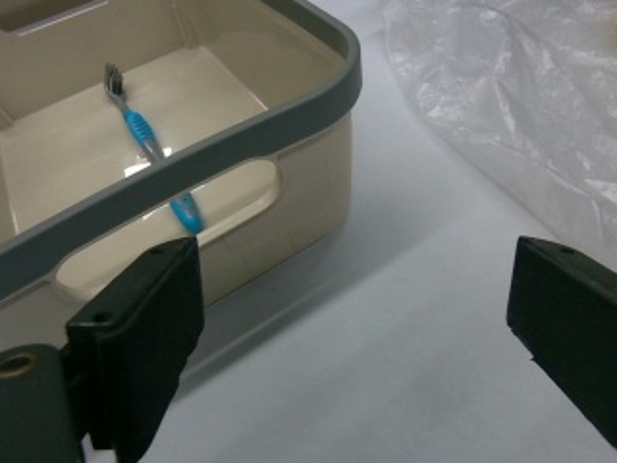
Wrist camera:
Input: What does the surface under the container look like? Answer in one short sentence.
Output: It is a plain, smooth white surface.
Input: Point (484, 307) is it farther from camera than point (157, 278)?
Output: Yes
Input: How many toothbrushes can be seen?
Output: Just one toothbrush.
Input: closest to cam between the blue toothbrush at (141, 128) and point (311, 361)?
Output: Point (311, 361)
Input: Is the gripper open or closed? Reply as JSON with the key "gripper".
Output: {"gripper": "open"}
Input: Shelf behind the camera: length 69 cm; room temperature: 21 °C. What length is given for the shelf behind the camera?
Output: 69 cm
